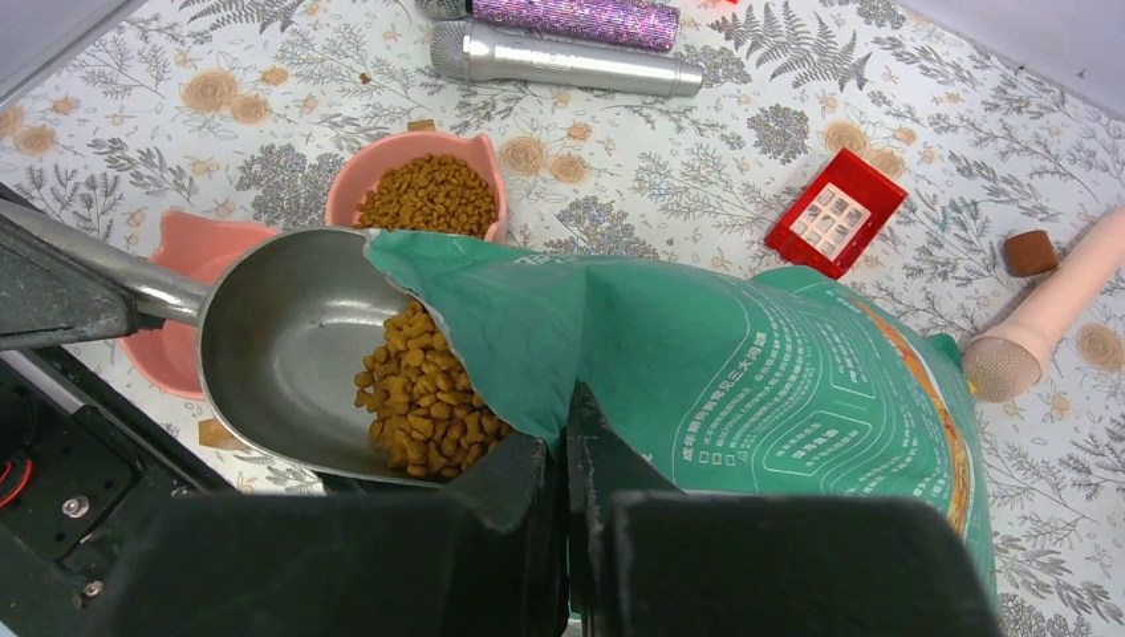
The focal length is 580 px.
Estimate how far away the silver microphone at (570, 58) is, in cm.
49.4
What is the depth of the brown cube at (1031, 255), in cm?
46.1
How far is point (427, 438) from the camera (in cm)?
18.9
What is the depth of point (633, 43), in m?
0.51
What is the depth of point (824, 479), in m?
0.19
